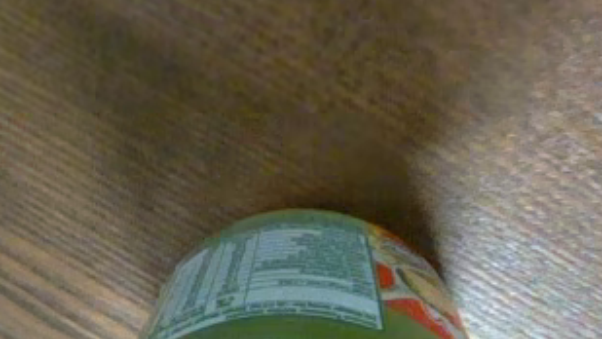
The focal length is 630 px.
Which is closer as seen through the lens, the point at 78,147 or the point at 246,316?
the point at 246,316

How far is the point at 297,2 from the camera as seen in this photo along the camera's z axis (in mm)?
126

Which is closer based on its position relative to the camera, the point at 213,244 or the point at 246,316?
the point at 246,316

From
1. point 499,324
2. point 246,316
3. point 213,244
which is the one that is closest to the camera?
point 246,316

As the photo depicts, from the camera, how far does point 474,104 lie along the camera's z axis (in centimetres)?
13.1

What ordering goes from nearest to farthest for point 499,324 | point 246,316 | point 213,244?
1. point 246,316
2. point 213,244
3. point 499,324

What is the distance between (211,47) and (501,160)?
6.3 cm

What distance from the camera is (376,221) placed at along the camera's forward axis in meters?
0.14

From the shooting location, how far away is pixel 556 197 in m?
0.14

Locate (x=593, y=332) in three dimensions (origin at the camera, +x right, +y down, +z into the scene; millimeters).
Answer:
(62, 35, 143)

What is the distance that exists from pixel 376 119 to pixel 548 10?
0.04 metres

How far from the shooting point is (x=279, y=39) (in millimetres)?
128

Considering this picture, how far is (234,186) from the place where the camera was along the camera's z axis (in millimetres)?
136

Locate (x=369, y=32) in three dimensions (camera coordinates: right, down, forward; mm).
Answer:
(13, -26, 127)

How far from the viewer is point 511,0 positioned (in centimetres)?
12.5

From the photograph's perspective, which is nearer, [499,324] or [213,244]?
[213,244]

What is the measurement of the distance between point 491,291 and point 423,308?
4.4 centimetres

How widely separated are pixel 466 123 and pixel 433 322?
4.7 centimetres

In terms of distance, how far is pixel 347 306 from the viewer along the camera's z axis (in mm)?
93

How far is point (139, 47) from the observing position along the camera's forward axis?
5.07 inches

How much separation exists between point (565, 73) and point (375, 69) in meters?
0.04

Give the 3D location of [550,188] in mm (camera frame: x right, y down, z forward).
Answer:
(50, 4, 135)

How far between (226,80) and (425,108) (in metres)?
0.04
